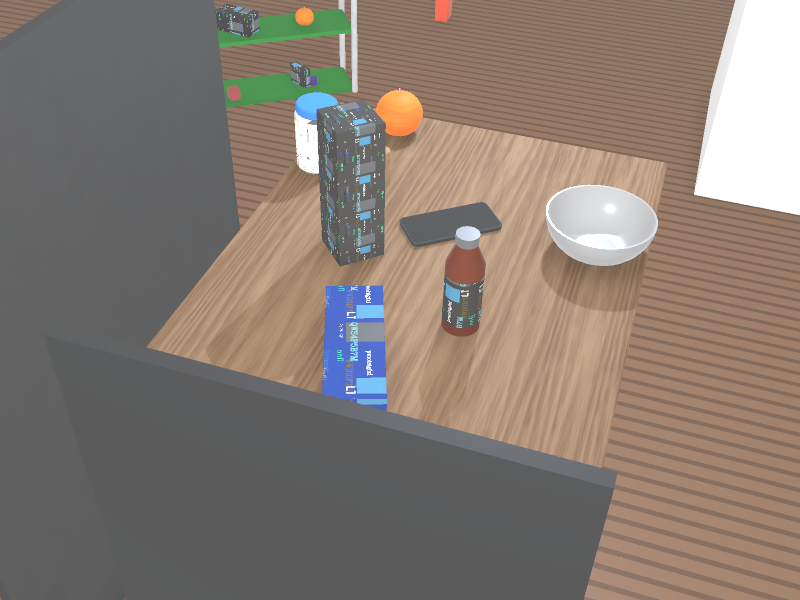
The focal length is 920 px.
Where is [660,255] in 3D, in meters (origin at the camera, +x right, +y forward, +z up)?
(0.766, 2.710, 0.131)

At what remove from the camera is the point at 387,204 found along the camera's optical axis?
1.425 meters

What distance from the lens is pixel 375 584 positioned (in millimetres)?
1070

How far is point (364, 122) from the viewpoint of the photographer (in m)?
1.188

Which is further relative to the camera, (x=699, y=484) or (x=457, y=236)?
(x=699, y=484)

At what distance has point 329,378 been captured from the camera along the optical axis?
1.034 meters

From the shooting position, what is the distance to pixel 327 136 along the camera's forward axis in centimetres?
120.0

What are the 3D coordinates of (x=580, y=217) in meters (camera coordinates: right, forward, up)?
(0.270, 1.379, 0.123)

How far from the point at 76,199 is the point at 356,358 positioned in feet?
1.894

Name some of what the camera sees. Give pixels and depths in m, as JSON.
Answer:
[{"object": "box", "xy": [355, 345], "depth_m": 1.075}, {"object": "bowl", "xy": [600, 224], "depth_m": 1.378}]

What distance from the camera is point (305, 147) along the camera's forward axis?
1.449 m

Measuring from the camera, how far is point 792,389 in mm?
2304

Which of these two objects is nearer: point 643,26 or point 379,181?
point 379,181

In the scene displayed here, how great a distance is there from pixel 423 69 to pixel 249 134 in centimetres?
79.6

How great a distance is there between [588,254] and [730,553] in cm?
99.6

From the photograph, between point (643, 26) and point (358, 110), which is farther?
point (643, 26)

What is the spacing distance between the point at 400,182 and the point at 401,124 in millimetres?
123

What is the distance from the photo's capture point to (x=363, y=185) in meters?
1.235
